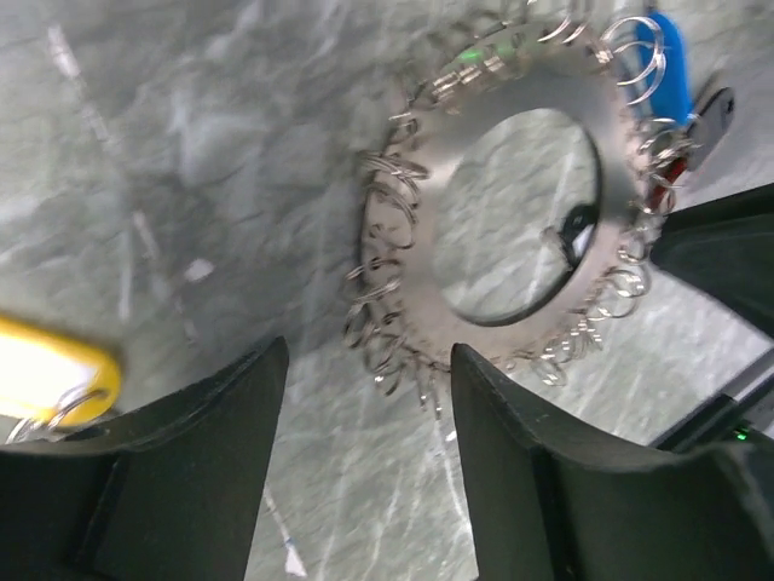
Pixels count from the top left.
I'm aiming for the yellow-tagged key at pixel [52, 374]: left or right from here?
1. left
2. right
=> 1
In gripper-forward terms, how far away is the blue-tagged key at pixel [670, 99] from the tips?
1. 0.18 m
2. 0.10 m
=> 2
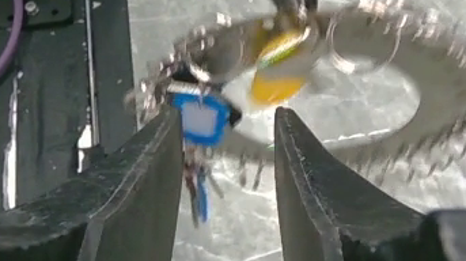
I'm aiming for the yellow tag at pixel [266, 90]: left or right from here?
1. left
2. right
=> 2
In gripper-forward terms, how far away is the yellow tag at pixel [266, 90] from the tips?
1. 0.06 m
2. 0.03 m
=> 2
